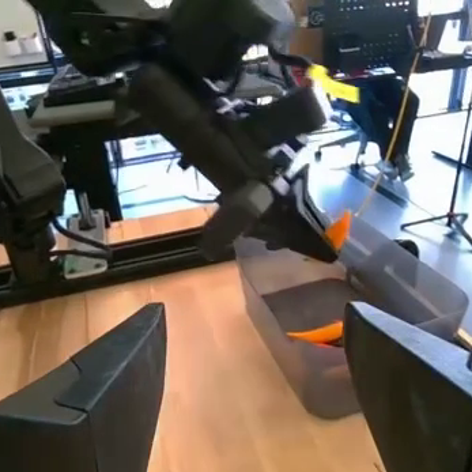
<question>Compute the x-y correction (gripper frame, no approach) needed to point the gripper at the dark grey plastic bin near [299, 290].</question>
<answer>7.8cm to the right, then 16.7cm down</answer>
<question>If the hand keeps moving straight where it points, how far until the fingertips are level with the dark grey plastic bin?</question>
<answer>~35.7cm</answer>
